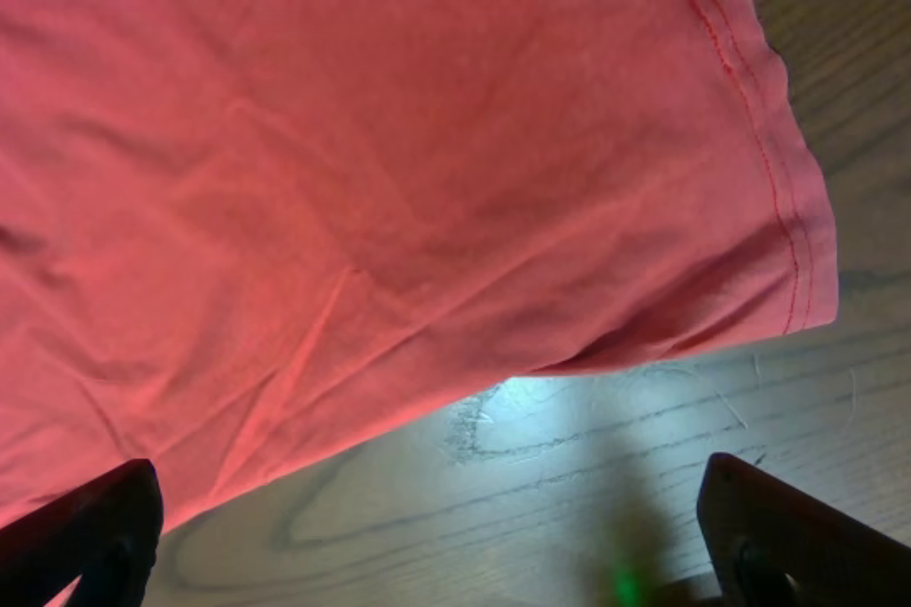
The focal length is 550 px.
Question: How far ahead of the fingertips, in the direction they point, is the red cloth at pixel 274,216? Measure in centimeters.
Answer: About 17 centimeters.

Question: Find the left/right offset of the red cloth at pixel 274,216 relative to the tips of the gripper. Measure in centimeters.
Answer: Left 7 centimeters.

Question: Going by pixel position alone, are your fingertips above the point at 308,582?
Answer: Yes.

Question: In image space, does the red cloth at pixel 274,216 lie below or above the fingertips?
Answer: Above.

